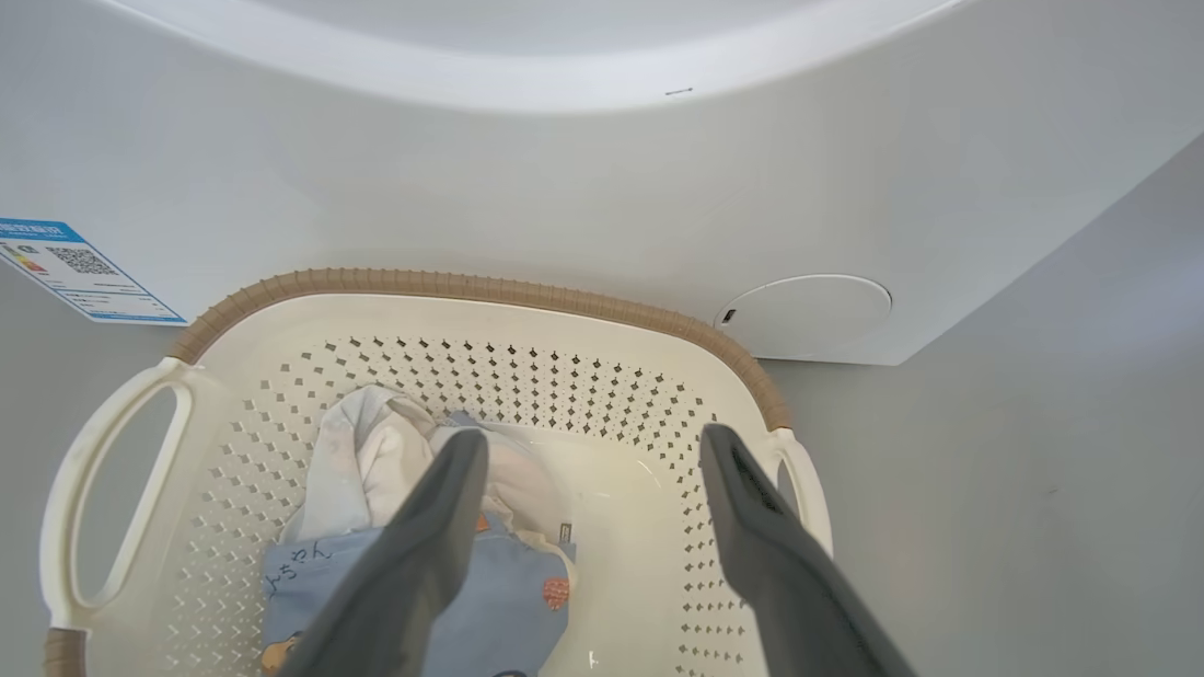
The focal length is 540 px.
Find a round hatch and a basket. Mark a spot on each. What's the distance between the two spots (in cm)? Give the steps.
Round hatch: at (808, 311), depth ~ 33.0 cm
Basket: at (456, 285), depth ~ 26.4 cm
Difference in the image plane ~ 19.7 cm
Depth difference = 33.0 - 26.4 = 6.6 cm
Distance = sqrt(difference in the image plane**2 + depth difference**2) = sqrt(19.7**2 + 6.6**2) = 20.8 cm
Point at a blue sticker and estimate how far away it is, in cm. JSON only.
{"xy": [68, 268], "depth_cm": 28.0}
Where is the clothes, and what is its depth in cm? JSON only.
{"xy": [499, 615], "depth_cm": 27.6}
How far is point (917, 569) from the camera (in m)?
0.349
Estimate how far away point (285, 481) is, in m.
0.298
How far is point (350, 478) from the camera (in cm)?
28.9
